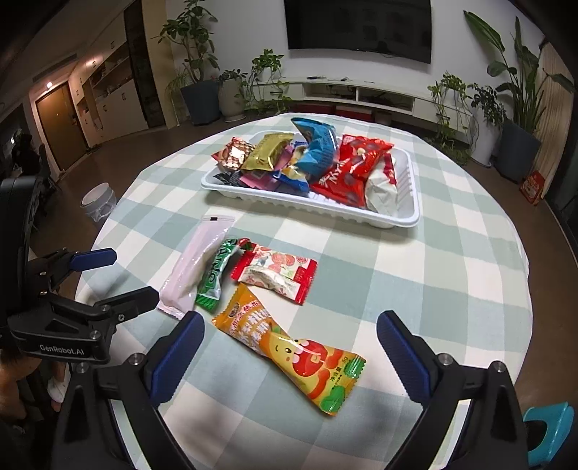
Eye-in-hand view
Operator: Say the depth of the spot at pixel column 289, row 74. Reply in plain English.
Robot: The camera is separated from the spot at pixel column 289, row 74 by 68.2 in.
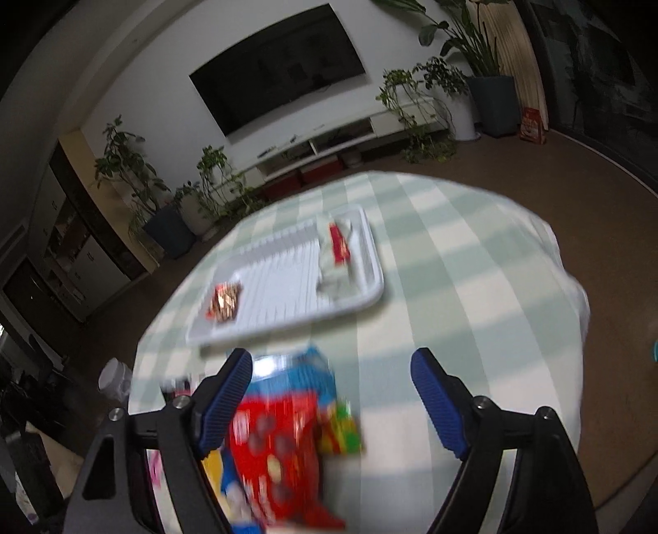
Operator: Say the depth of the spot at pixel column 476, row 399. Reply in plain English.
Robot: The camera is separated from the spot at pixel column 476, row 399 by 2.6 in.
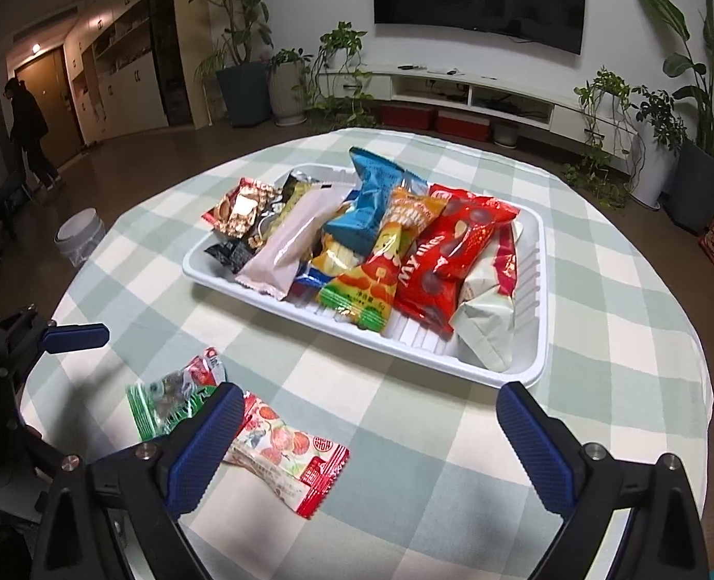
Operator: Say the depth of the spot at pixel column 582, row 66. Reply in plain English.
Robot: The camera is separated from the spot at pixel column 582, row 66 by 47.4 in.
